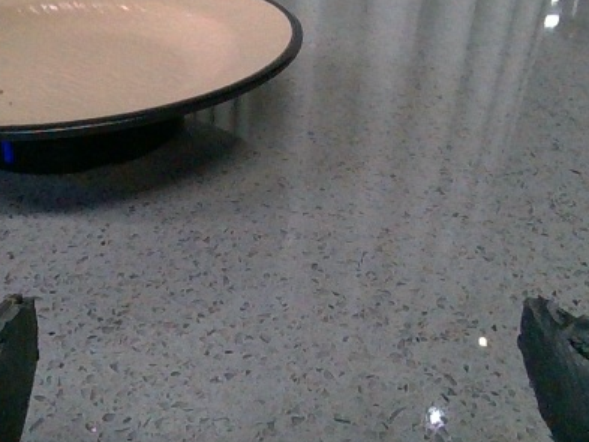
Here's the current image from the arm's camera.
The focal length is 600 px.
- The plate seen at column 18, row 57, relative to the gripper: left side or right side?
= left
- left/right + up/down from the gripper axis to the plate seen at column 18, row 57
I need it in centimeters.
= 11.7 left, 3.4 down
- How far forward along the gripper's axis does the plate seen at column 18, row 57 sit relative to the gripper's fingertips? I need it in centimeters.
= 23.8
